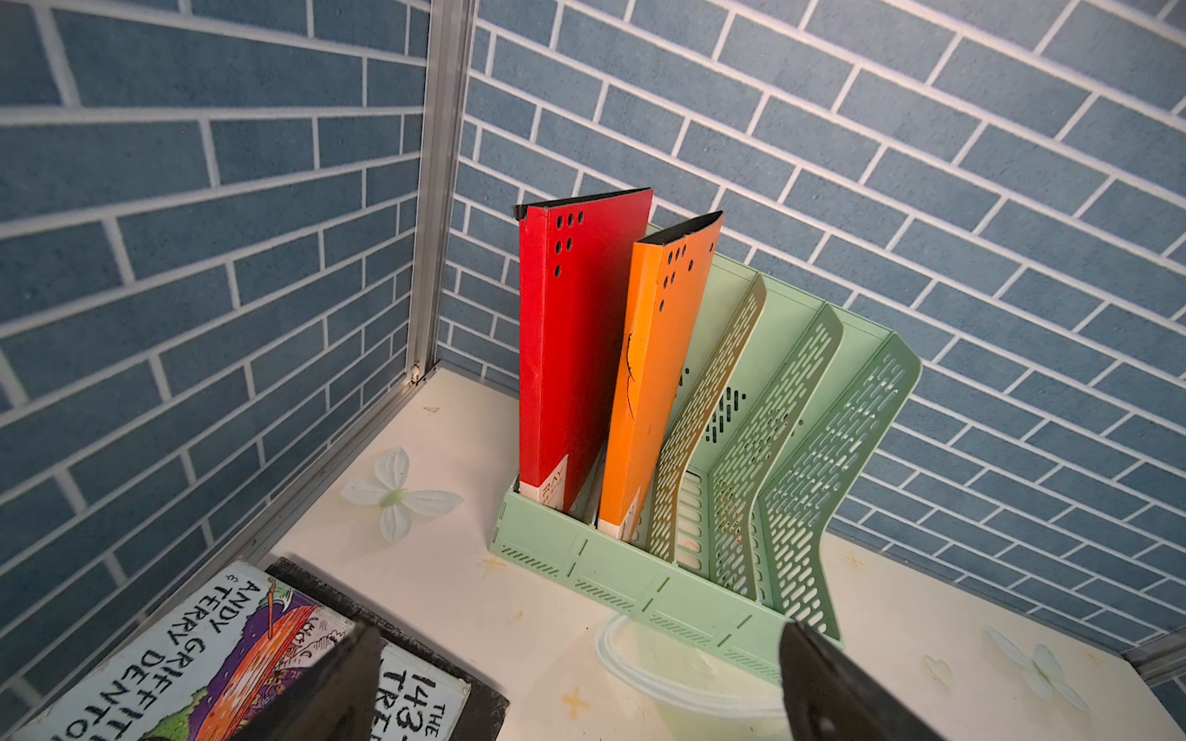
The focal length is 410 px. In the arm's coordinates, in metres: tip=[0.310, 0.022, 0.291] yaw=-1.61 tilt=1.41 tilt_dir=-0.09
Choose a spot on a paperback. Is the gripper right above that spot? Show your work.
Paperback: at (212, 661)
Going straight down, the gripper lands: below the image
Gap right in the image ≈ -0.161 m
Gap up in the image ≈ 0.072 m
Image right, in the arm's axes = (cos(yaw), sin(yaw)) = (cos(-1.61), sin(-1.61)) = (-0.039, -0.999)
Image up, in the arm's axes = (-sin(yaw), cos(yaw)) = (0.999, -0.039)
Move = gap right × image right + gap up × image up = -0.161 × (-0.039, -0.999) + 0.072 × (0.999, -0.039) = (0.078, 0.158) m
Target = tip + move = (0.310, 0.022) + (0.078, 0.158) = (0.388, 0.180) m
Distance to move = √(0.078² + 0.158²) = 0.176 m
Lined up (within 0.02 m)? 0.176 ≥ 0.02, so no
